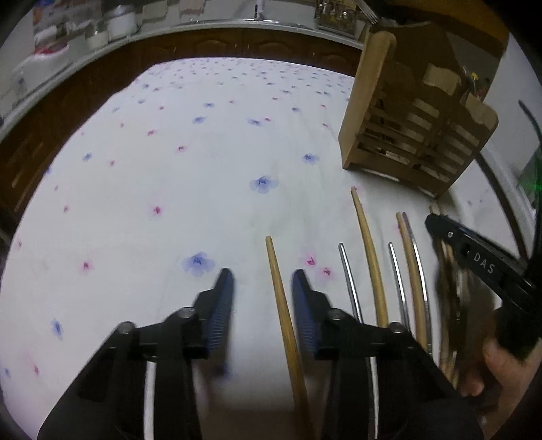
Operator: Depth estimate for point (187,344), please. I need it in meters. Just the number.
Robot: 0.064
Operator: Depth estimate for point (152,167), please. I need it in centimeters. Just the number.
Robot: 16.6
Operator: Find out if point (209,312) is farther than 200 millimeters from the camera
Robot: nope
